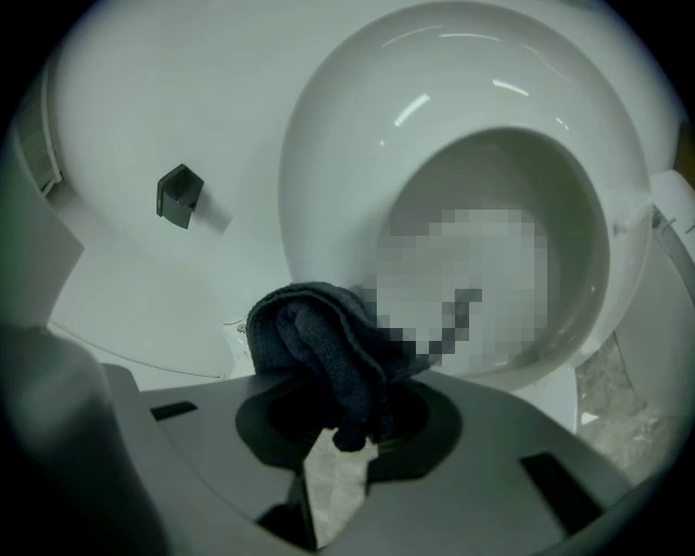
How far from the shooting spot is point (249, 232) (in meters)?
0.529

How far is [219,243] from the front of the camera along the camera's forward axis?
584 millimetres

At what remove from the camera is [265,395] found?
0.057m

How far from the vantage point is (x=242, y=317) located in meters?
0.720

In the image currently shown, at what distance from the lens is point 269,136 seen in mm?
279

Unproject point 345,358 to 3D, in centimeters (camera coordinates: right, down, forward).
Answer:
(-0.2, 4.1, 7.9)

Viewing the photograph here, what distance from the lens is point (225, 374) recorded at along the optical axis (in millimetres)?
1116

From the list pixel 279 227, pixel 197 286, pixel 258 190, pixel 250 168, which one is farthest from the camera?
pixel 197 286

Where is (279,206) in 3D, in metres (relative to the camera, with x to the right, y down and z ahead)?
(-0.207, -0.213, 0.437)

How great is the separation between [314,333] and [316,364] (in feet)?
0.062

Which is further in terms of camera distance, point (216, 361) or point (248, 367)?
point (216, 361)

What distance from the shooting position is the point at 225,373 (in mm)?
1119

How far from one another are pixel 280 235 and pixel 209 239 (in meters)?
0.370

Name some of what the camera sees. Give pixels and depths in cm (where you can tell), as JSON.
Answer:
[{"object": "glossy oval toilet seat", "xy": [325, 152]}, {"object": "dark cloth", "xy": [318, 338], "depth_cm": 7.9}]

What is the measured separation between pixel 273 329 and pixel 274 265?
650 millimetres

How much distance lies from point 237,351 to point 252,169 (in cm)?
96.1

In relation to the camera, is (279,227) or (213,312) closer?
(279,227)

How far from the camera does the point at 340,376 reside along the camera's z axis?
0.077 metres
